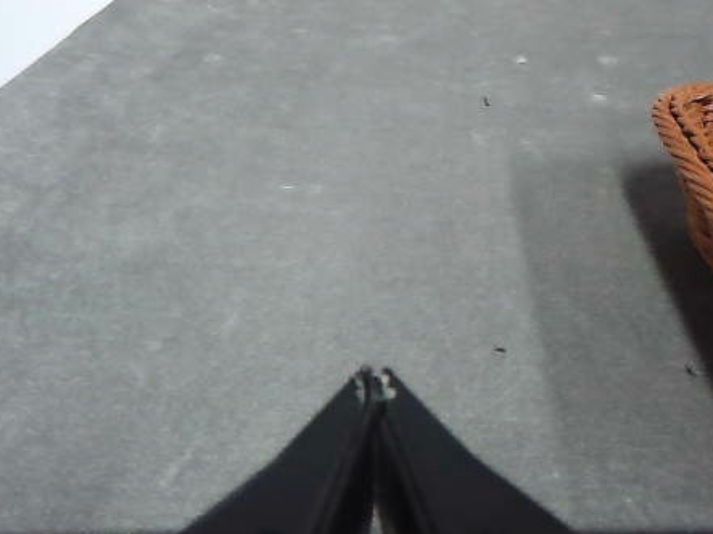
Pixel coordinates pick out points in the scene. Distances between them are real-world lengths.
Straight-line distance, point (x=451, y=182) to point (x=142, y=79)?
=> 10.1 in.
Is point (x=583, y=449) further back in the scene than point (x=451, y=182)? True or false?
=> False.
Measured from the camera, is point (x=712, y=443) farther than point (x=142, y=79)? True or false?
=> False.
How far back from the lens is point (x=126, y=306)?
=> 12.7 in.
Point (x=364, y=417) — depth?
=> 4.4 in.
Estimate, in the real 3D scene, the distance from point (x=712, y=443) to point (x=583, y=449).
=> 1.8 in.
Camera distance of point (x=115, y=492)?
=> 9.7 in.
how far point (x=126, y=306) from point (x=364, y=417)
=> 9.3 in.
